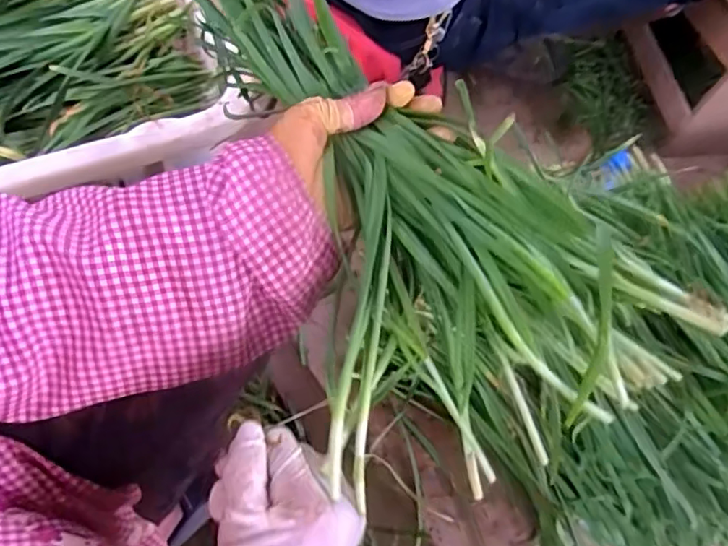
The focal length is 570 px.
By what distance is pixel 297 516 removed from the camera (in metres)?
0.264

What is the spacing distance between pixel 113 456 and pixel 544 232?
318 mm

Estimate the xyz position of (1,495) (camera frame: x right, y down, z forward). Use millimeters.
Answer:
(-224, 137, 330)

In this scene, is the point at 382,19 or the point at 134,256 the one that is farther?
the point at 382,19

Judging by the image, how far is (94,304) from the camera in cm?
30.2

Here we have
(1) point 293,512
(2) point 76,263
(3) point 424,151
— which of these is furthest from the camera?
(3) point 424,151

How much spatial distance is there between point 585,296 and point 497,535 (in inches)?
11.46

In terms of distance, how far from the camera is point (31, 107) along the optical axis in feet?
1.627

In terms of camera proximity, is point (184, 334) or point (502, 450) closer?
point (184, 334)

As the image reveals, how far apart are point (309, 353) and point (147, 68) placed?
12.29 inches

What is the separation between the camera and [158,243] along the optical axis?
1.018ft

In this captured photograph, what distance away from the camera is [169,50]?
55.2 cm

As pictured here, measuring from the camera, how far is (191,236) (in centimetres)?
31.5

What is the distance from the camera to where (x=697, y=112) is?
1.018 m

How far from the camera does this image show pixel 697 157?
1.153 m

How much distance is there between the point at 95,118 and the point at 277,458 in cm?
36.4

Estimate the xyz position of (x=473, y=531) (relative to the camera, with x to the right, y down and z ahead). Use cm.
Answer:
(9.4, 22.8, 50.9)

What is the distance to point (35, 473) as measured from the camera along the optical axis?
34.5cm

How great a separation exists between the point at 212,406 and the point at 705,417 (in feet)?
1.397

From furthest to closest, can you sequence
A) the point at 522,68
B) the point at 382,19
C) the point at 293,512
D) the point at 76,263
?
1. the point at 522,68
2. the point at 382,19
3. the point at 76,263
4. the point at 293,512

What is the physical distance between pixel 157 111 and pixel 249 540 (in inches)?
15.23

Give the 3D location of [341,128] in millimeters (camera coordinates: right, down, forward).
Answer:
(-15, -90, 359)

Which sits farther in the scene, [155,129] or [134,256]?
[155,129]
